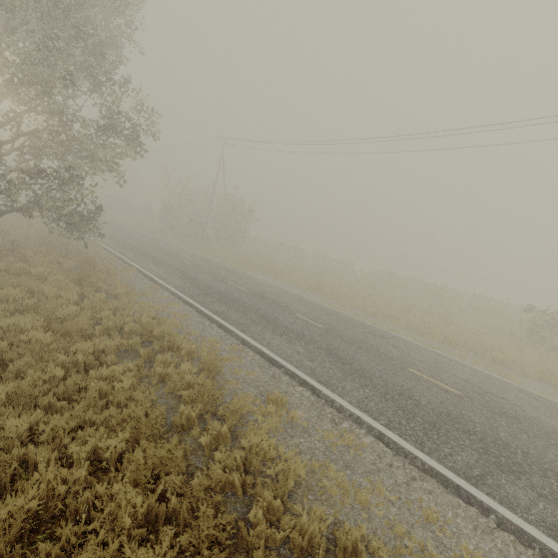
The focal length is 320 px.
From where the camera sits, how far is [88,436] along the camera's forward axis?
16.6ft

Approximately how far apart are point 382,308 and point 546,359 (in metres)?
7.67

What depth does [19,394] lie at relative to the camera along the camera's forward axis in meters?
5.85

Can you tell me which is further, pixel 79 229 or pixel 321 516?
pixel 79 229

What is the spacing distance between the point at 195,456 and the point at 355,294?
18.1 meters

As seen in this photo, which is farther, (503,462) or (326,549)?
(503,462)

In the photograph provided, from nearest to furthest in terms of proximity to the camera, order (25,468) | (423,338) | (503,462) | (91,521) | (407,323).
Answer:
(91,521) → (25,468) → (503,462) → (423,338) → (407,323)

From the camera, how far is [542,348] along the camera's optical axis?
1599 centimetres

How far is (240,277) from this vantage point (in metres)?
19.4

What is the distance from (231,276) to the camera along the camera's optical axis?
62.3ft

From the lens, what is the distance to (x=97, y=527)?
361 centimetres

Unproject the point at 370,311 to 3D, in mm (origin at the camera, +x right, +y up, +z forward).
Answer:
(4886, -1744, 17318)

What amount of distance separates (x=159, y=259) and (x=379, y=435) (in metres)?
16.8

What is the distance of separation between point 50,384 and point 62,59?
377 inches

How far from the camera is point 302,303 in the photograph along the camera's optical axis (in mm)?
15854

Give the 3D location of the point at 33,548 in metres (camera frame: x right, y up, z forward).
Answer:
(-2.78, -3.04, 3.58)

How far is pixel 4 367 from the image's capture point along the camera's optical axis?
661cm

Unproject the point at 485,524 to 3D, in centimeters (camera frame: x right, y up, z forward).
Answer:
(315, -375, 510)

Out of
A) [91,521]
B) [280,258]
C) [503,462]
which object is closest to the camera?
[91,521]

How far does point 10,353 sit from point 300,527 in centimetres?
666

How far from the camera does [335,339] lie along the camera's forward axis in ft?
37.4

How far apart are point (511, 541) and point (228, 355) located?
641 centimetres
